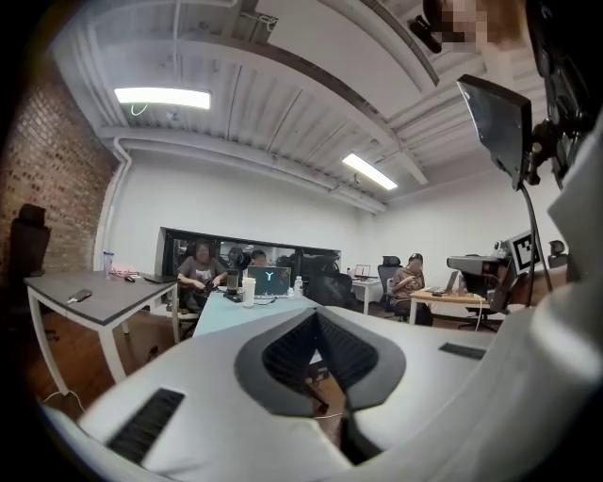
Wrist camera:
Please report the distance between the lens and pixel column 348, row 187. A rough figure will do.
8 feet
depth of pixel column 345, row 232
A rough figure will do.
11 feet
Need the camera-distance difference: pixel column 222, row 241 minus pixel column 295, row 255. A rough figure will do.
-2 feet
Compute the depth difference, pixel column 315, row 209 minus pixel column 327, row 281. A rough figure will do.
6 feet
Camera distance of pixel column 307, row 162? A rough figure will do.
8 feet
